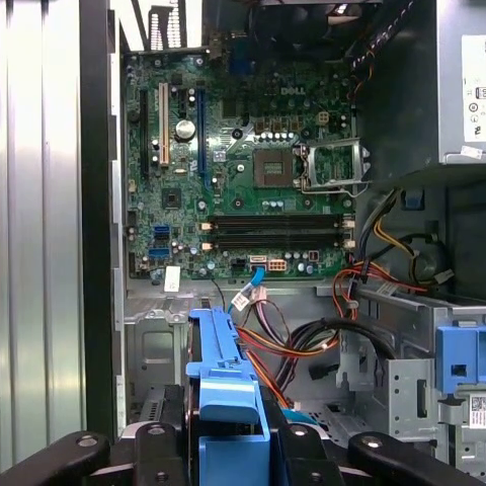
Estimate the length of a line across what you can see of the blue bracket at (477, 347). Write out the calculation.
Real size ≈ 3.9 cm
Opposite edges: (477, 327), (477, 383)
Size in pixels = 383 − 327 = 56 px
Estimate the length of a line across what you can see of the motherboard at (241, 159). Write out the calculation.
Real size ≈ 24.3 cm
Opposite edges: (240, 40), (242, 276)
Size in pixels = √((242 − 240)² + (276 − 40)²) = 236 px
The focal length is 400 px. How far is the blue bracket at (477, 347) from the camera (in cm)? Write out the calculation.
Distance = focal length × real size / size in pixels = 400 × 3.9 / 56 = 27.9 cm
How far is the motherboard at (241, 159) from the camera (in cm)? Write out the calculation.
Distance = focal length × real size / size in pixels = 400 × 24.3 / 236 = 41.2 cm
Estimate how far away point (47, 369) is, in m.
0.455
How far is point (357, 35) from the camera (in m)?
0.338
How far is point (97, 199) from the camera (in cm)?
27.6
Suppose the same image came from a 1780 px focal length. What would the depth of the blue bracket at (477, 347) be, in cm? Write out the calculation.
Distance = focal length × real size / size in pixels = 1780 × 3.9 / 56 = 124.0 cm
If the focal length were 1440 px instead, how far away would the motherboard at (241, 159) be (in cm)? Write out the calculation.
Distance = focal length × real size / size in pixels = 1440 × 24.3 / 236 = 148.3 cm
